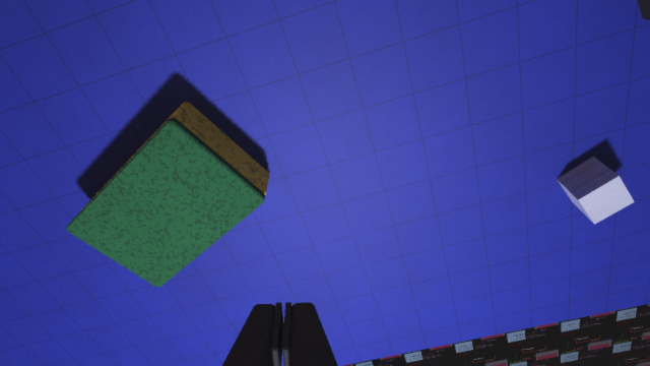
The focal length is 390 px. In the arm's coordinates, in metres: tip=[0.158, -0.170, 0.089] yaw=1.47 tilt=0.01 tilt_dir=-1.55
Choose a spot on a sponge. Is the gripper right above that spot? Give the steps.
Sponge: pixel (173, 198)
Where the gripper would land: (302, 115)
Gap right in the image: about -0.076 m
Gap up in the image: about -0.037 m
Image right, in the arm's axes = (cos(yaw), sin(yaw)) = (cos(1.47), sin(1.47)) = (0.101, 0.995)
Image up, in the arm's axes = (-sin(yaw), cos(yaw)) = (-0.995, 0.101)
Move = gap right * image right + gap up * image up = -0.076 * (0.101, 0.995) + (-0.037) * (-0.995, 0.101) = (0.029, -0.079) m
Target = tip + move = (0.158, -0.170) + (0.029, -0.079) = (0.187, -0.249) m
Distance to move = sqrt(0.029^2 + (-0.079)^2) = 0.084 m
Lined up (within 0.02 m)? 0.084 >= 0.02, so no
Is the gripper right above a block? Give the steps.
Block: pixel (595, 189)
Where the gripper would land: (302, 115)
Gap right in the image: about 0.176 m
Gap up in the image: about -0.040 m
Image right, in the arm's axes = (cos(yaw), sin(yaw)) = (cos(1.47), sin(1.47)) = (0.101, 0.995)
Image up, in the arm's axes = (-sin(yaw), cos(yaw)) = (-0.995, 0.101)
Move = gap right * image right + gap up * image up = 0.176 * (0.101, 0.995) + (-0.040) * (-0.995, 0.101) = (0.058, 0.171) m
Target = tip + move = (0.158, -0.170) + (0.058, 0.171) = (0.216, 0.001) m
Distance to move = sqrt(0.058^2 + 0.171^2) = 0.181 m
Lined up (within 0.02 m)? 0.181 >= 0.02, so no
